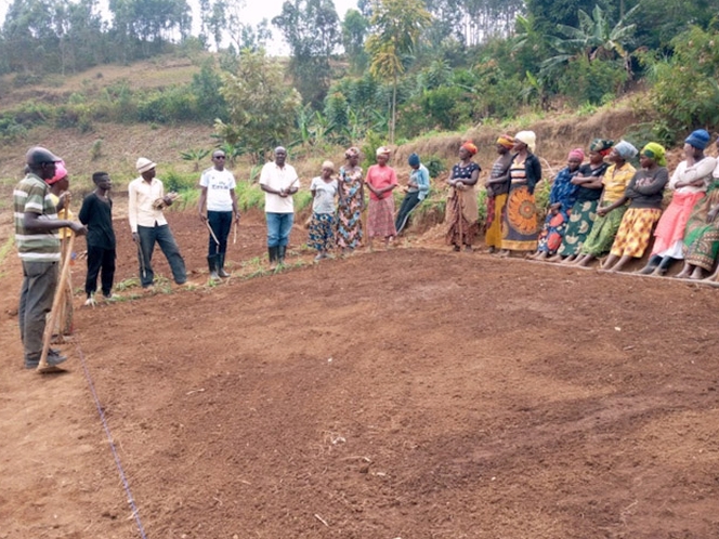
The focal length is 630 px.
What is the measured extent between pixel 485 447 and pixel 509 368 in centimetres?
103

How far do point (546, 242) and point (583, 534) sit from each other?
5.60 metres

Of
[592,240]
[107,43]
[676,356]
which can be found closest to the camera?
[676,356]

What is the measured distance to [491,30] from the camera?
46.8 meters

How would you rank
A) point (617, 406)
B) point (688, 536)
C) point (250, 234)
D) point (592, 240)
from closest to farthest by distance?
point (688, 536)
point (617, 406)
point (592, 240)
point (250, 234)

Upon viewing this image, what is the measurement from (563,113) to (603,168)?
20.3ft

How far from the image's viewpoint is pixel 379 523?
2650 mm

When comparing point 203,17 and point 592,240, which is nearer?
point 592,240

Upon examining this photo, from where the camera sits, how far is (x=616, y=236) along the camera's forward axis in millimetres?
6880

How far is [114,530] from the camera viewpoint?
9.15 ft

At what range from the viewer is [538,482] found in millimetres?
2829

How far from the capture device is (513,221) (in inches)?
312

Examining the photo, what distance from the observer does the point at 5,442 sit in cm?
379

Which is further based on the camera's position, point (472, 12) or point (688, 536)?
point (472, 12)

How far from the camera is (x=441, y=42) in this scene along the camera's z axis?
40.2 meters

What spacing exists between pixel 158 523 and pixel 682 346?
347 centimetres

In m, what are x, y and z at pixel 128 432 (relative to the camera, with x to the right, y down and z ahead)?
(-1.37, 0.97, 3.72)

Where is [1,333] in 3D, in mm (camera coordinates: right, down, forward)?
(-3701, 666, 6453)

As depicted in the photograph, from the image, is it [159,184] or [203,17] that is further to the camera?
[203,17]

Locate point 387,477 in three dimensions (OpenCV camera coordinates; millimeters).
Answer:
(130, 981, 2959)

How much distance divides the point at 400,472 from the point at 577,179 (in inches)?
203

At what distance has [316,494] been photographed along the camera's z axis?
289 cm

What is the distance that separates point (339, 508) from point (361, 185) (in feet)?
20.7
